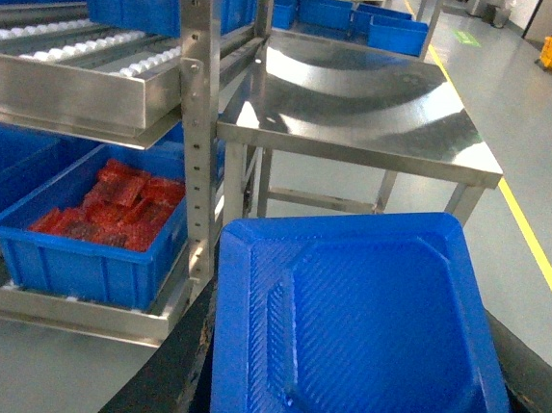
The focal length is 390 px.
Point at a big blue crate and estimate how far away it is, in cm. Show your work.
Pixel: (348, 312)
Edge pixels: (217, 312), (484, 312)
Span in pixels = 484 − 217 = 267 px
Real span ≈ 4.4 cm
Distance from the camera = focal length × real span / span in pixels = 390 × 4.4 / 267 = 6.4 cm
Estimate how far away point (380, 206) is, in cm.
155.9
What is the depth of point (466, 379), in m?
0.059
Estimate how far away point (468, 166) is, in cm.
72.7
